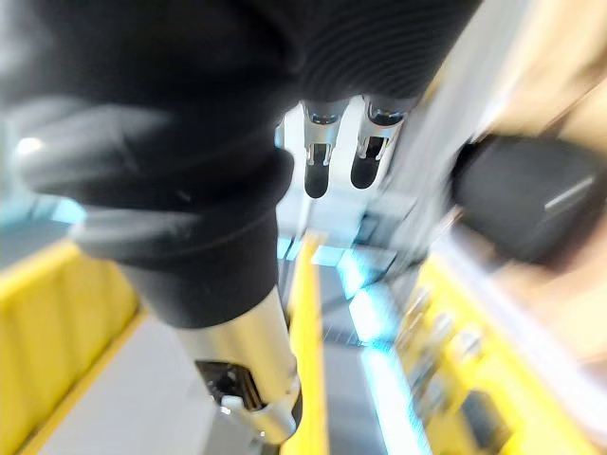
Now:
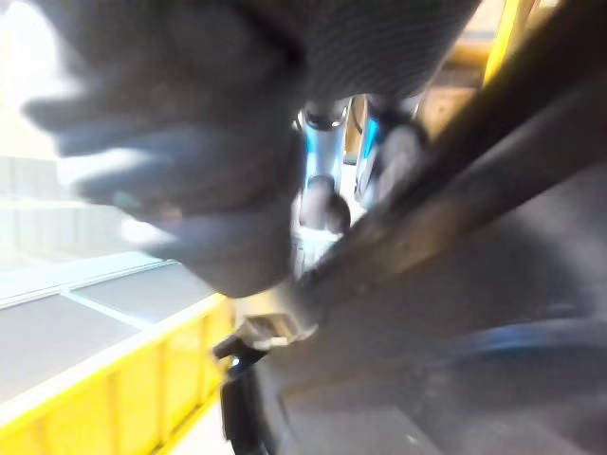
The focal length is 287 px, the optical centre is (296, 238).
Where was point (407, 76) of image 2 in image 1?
on the gripper
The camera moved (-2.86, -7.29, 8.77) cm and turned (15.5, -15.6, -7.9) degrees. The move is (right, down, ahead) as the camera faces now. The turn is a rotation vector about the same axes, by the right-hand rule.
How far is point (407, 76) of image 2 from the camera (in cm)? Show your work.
In image 1: it moves with the camera, so can't triangulate
Estimated depth ≈ 7.0 cm
